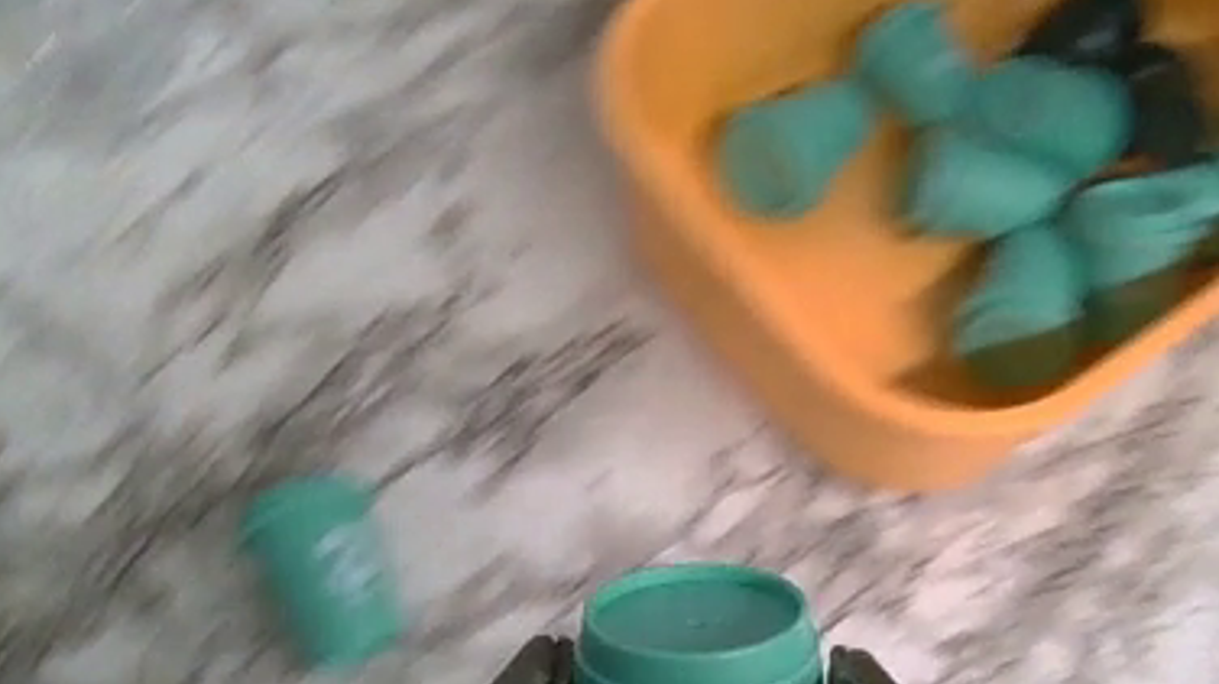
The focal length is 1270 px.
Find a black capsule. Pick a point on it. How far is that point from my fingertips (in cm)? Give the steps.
Where the fingertips would meet: at (671, 673), depth ≈ 15.0 cm
Black capsule: at (1090, 27), depth ≈ 40.3 cm
Ahead = object depth − fingertip depth = 40.3 − 15.0 = 25.3 cm
Right of the fingertips ≈ 12.3 cm
Down from the fingertips ≈ -17.5 cm
Distance = √(ahead² + right² + down²) = √(25.3² + 12.3² + (-17.5)²) = 33.1 cm
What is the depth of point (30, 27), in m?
0.39
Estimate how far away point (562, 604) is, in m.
0.34
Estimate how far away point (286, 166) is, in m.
0.38
